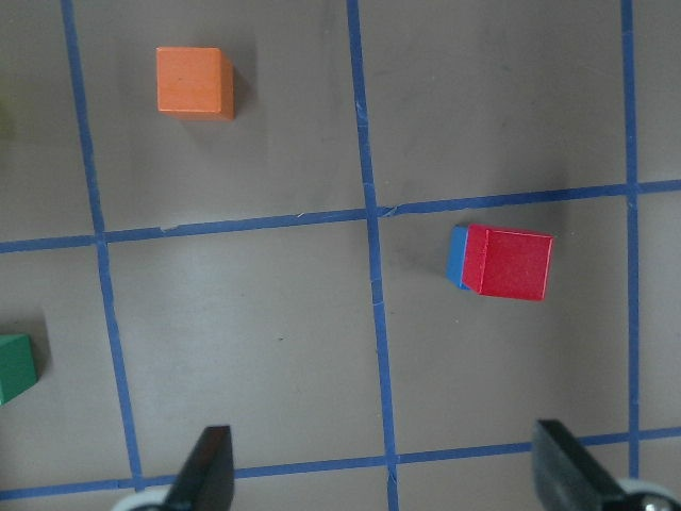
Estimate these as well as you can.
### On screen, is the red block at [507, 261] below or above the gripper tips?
above

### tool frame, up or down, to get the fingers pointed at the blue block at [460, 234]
up

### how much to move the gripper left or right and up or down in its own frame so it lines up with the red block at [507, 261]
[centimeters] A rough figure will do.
11 cm to the right / 3 cm up

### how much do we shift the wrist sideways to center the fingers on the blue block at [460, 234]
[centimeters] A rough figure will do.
9 cm to the right

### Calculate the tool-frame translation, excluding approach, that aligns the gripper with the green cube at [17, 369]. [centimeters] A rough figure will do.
30 cm to the left / 7 cm down

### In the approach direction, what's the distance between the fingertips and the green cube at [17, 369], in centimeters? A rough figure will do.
approximately 26 cm

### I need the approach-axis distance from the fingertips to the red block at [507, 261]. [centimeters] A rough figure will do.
approximately 20 cm

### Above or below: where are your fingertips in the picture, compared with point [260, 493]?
above

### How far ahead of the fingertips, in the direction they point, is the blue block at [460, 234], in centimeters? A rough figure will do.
approximately 27 cm

